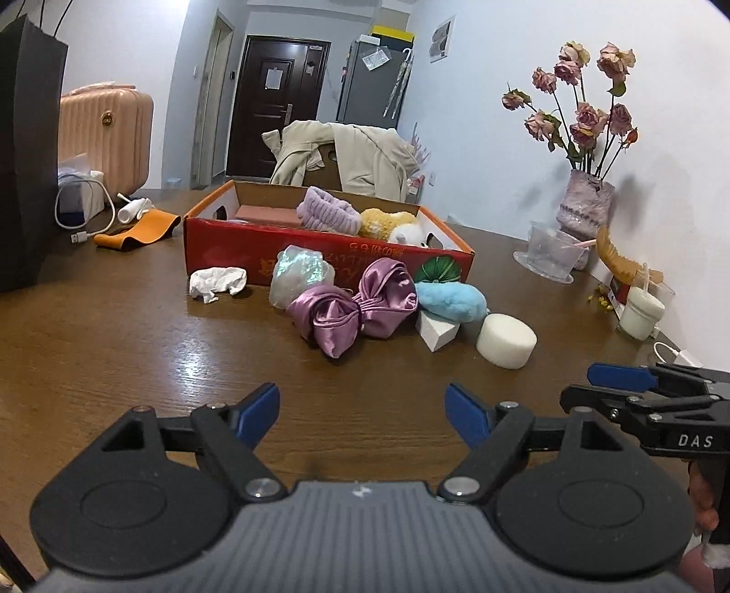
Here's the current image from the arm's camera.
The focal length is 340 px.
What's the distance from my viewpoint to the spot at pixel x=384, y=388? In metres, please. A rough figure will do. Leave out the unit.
0.26
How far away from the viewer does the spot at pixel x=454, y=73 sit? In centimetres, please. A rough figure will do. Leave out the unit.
166
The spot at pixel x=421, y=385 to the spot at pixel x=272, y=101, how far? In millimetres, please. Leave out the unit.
4857
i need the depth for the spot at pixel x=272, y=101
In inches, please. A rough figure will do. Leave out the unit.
157
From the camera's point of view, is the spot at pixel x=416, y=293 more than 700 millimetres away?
no
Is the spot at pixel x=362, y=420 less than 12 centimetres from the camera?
no
